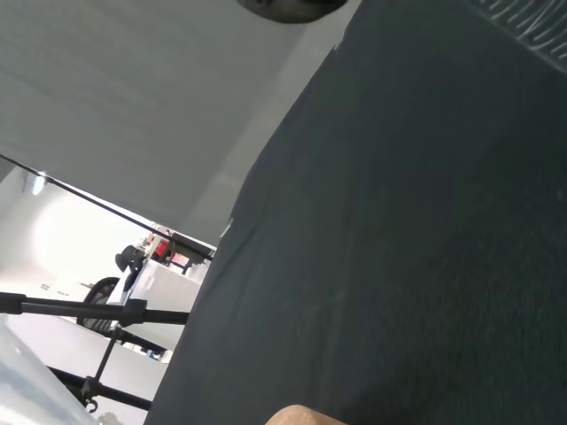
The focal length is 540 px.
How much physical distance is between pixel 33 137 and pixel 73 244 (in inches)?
185.56

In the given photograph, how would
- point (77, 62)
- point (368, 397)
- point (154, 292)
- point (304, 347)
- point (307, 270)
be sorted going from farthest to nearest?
point (154, 292) > point (77, 62) > point (307, 270) > point (304, 347) > point (368, 397)

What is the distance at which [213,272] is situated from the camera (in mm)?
784

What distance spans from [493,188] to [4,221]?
20.469 feet

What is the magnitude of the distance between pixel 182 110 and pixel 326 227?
102.5cm

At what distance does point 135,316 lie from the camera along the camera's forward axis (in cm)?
80.5

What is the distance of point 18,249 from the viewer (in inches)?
222.23

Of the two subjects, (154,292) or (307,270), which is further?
(154,292)

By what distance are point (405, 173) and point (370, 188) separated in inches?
1.69

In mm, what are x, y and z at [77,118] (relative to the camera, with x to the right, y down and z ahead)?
(-515, -236, 1350)

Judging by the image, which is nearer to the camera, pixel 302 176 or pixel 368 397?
pixel 368 397

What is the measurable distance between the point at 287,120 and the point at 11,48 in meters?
0.755

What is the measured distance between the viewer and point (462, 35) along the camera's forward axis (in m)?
0.332

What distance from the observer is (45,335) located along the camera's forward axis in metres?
2.075

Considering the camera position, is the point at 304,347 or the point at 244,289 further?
the point at 244,289

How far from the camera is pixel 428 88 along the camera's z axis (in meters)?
0.338

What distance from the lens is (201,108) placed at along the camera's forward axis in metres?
1.337

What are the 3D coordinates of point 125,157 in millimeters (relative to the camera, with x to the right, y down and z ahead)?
(-424, -149, 1438)

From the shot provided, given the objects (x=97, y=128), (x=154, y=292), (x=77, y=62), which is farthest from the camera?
(x=154, y=292)

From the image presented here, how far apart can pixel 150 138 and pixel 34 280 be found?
4.838 metres

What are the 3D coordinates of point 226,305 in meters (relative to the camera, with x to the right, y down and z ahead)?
(-0.063, 0.098, 0.574)

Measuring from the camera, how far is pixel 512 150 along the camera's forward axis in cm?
21.4

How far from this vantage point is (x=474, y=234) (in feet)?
0.686
